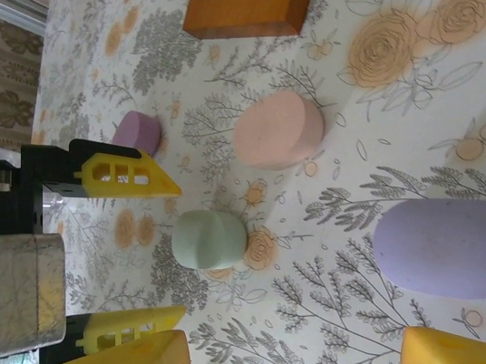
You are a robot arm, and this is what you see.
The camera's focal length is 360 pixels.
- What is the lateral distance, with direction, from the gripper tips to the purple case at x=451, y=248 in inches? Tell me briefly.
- Maybe 2.4 in to the right.
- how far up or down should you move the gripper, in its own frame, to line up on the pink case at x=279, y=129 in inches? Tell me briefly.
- It's 1.1 in up.
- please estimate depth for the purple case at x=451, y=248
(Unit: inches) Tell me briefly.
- 5.4 in from the camera.
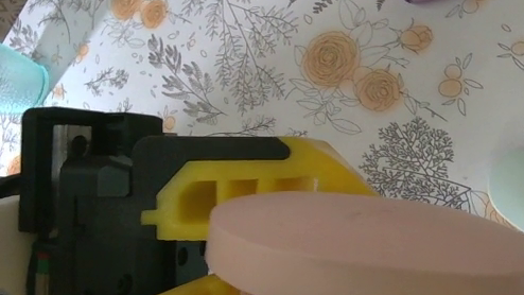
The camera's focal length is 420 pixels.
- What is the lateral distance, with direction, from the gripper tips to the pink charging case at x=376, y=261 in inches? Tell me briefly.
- Maybe 0.5 in to the right.
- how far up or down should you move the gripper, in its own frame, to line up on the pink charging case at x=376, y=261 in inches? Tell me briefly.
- It's 1.2 in up.
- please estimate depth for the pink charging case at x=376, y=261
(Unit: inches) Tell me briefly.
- 2.3 in from the camera.
